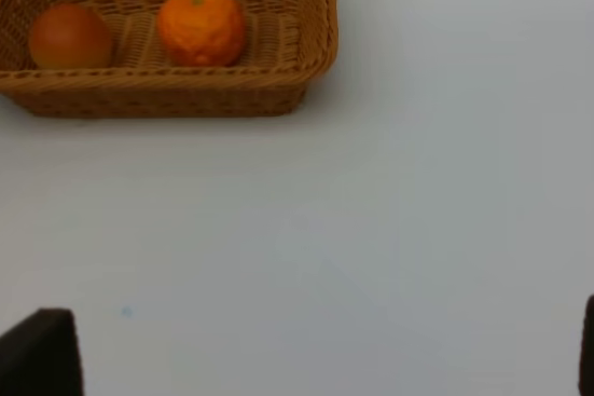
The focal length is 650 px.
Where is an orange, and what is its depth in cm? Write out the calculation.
Position in the image: (199, 22)
Opposite edges: (157, 28), (244, 25)
Size in pixels = sqrt((244 - 157)**2 + (28 - 25)**2) = 87 px
Physical size ~ 7.3 cm
Distance = focal length * physical size / size in pixels = 650 * 7.3 / 87 = 54.5 cm
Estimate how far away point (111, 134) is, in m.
0.55
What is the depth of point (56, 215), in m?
0.49
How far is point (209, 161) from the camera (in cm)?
52.2
